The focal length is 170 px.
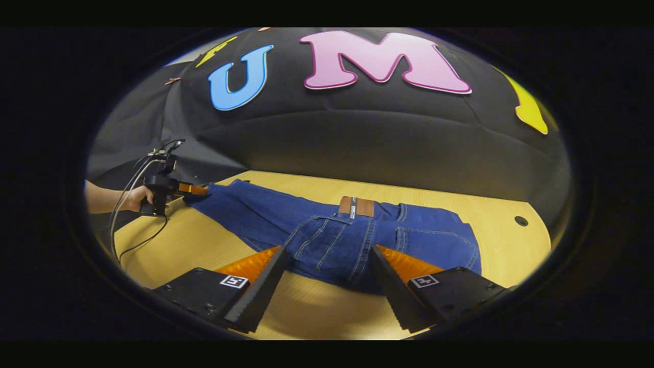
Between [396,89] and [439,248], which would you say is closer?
[439,248]

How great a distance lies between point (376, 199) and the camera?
0.394 metres

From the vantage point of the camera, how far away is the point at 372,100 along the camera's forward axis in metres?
0.311

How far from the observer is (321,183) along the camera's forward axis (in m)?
0.496

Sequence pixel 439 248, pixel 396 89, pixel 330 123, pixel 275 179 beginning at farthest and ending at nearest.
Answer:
1. pixel 275 179
2. pixel 330 123
3. pixel 396 89
4. pixel 439 248

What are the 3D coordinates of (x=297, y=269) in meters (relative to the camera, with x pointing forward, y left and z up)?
(0.191, 0.040, -0.123)

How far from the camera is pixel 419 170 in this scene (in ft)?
1.250

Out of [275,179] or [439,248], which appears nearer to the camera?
[439,248]

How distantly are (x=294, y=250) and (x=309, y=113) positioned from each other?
1.217ft

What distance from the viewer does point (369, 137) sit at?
37.8 centimetres

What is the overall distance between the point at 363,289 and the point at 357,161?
14.26 inches

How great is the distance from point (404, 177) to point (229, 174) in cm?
76.9

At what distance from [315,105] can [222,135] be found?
467mm

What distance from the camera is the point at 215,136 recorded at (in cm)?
58.0

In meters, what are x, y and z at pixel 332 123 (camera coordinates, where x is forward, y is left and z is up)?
(0.390, -0.012, 0.188)

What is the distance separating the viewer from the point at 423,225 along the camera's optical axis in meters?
0.252

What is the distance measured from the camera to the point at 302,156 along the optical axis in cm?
50.4

